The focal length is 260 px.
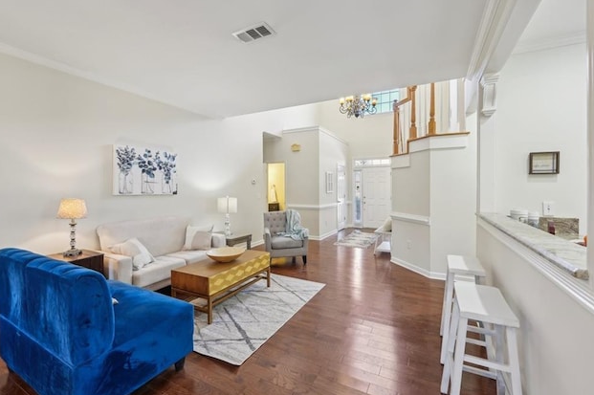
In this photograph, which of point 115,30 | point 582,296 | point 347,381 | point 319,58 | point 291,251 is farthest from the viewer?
point 291,251

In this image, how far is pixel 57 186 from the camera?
113 inches

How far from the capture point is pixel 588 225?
825mm

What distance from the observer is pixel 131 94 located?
11.7 ft

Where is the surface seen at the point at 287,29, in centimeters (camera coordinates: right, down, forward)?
(-8, -146, 221)

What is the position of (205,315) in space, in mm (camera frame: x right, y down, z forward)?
(-1001, 1283, 2816)

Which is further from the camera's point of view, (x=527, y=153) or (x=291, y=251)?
(x=291, y=251)

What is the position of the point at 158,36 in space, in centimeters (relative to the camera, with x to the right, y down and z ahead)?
(-127, -147, 233)

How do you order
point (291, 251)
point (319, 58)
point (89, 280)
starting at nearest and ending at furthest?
point (89, 280) < point (319, 58) < point (291, 251)

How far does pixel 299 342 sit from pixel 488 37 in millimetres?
3098

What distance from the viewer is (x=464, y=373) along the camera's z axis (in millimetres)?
1975

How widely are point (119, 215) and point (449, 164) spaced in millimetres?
4629

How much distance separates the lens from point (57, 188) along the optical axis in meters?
2.86

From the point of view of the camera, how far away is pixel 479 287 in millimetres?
1783

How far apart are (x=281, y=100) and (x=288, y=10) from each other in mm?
2013

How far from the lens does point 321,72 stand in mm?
3034

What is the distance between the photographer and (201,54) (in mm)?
2634

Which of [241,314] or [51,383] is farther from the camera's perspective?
[241,314]

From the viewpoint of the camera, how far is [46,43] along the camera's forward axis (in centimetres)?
244

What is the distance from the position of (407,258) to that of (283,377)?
3.14 meters

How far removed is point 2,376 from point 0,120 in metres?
2.23

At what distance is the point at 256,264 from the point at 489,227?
2.54 metres
